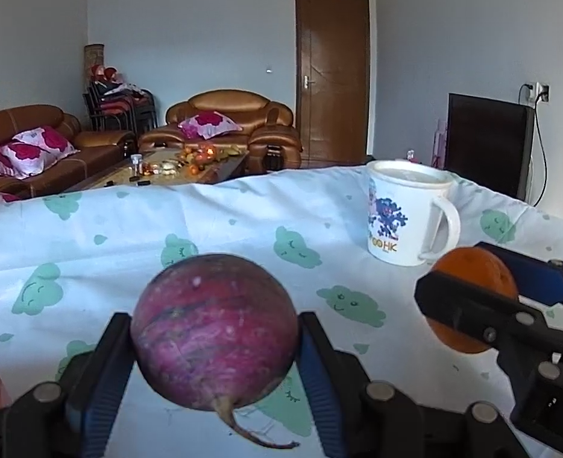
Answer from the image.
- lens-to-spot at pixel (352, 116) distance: 4.21 meters
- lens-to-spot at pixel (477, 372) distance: 0.23 meters
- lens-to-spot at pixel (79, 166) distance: 2.41 meters
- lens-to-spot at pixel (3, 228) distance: 0.30 meters
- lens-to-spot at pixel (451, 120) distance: 1.84 meters
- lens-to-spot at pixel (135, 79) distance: 3.95 meters
